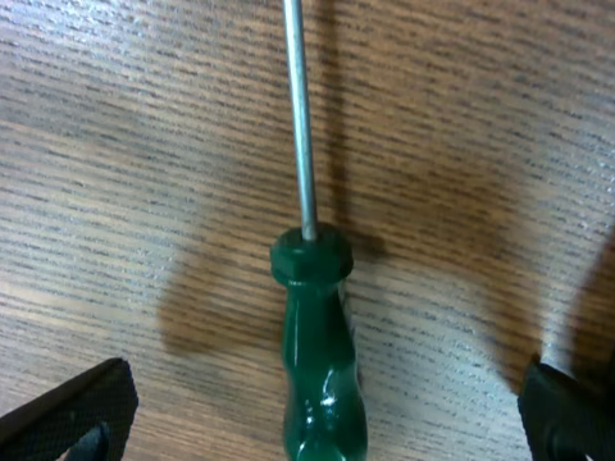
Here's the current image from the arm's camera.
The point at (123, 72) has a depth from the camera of 7.9 centimetres.
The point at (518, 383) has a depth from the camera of 9.6 centimetres.
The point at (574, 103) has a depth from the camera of 7.0 centimetres.
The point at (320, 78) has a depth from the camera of 7.5 centimetres.
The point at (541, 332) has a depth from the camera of 9.0 centimetres.
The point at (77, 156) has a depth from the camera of 8.8 centimetres.
